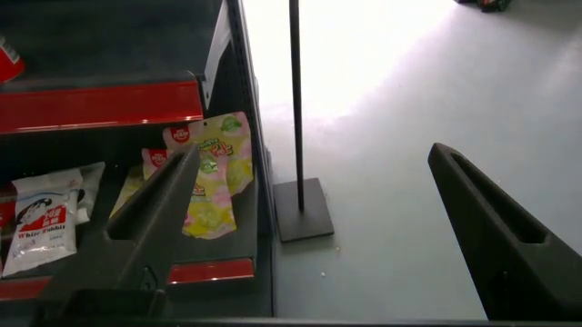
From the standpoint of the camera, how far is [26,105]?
0.990ft

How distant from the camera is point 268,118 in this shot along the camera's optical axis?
166.9cm

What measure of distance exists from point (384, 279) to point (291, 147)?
750mm

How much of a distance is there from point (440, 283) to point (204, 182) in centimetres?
98.4

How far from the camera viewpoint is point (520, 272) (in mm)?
75

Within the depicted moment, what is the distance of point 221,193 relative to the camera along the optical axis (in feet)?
1.88

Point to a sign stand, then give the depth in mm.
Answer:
[303, 209], 1226 mm

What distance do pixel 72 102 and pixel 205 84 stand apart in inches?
5.27

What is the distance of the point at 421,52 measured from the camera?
2069mm

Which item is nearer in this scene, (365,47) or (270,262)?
(270,262)

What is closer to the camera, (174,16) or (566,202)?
(174,16)

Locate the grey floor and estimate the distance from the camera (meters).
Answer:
(410, 108), 1.738 meters

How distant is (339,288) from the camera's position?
1.09 meters

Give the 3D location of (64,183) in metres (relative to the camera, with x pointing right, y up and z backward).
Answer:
(-0.532, -0.044, -0.700)

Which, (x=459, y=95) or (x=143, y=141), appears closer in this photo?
(x=143, y=141)

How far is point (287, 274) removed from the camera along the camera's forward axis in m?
1.12

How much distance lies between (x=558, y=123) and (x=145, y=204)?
2244mm

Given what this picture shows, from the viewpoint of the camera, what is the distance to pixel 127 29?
405mm

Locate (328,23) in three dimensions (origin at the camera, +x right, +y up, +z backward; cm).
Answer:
(28.5, 109.5, -231.0)
